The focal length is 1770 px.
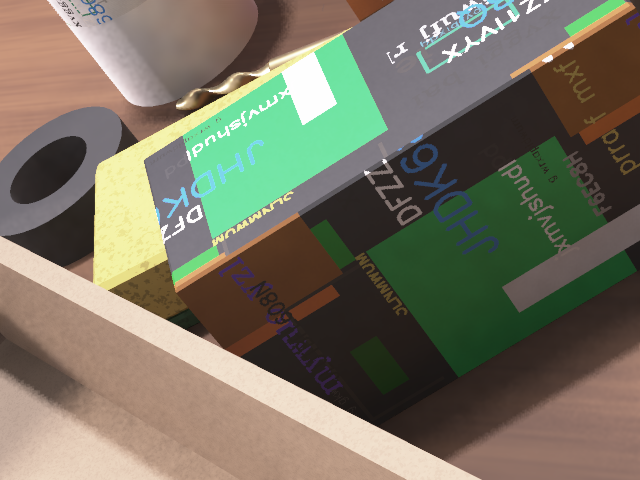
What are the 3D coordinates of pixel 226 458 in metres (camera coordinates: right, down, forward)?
(-0.024, 0.057, 0.461)

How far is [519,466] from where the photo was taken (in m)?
0.428

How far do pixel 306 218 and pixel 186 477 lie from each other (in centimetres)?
10.0

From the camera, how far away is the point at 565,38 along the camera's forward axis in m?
0.413

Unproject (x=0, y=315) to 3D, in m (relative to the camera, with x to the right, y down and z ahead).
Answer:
(-0.099, 0.023, 0.547)

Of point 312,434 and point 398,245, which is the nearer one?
point 312,434

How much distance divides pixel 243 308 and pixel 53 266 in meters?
0.055

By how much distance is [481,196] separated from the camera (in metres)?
0.429

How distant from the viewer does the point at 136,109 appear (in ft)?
2.124

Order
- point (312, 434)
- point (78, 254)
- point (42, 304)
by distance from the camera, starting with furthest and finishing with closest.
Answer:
point (78, 254) → point (42, 304) → point (312, 434)

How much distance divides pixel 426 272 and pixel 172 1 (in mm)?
213

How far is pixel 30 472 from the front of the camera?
20.61 inches

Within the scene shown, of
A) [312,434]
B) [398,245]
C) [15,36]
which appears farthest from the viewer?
[15,36]

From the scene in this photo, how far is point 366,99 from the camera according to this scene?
17.29 inches

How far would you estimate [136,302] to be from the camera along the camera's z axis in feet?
1.732

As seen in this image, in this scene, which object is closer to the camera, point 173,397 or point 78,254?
point 173,397

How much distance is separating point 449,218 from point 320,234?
3.2cm

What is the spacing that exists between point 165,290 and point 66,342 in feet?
0.135

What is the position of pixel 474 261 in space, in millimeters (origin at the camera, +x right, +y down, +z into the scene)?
(38, 5, 439)

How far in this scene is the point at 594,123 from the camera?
424 millimetres

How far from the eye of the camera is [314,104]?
0.450 metres

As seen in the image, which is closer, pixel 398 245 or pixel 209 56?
pixel 398 245

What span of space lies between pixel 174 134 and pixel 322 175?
145 mm
